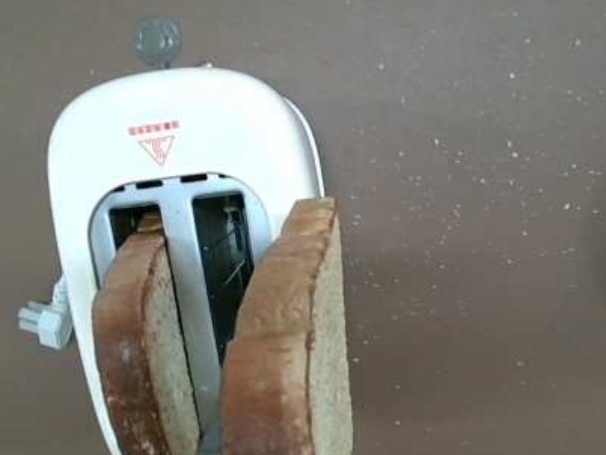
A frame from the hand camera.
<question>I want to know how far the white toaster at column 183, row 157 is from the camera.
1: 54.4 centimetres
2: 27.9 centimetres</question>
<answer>2</answer>
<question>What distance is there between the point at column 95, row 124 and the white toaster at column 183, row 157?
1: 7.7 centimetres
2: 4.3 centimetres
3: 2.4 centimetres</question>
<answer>2</answer>
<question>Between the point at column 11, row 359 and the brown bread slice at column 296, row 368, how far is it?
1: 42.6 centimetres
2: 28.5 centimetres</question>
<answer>1</answer>
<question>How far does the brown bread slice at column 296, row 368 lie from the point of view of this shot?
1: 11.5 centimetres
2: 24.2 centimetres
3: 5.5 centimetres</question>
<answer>1</answer>
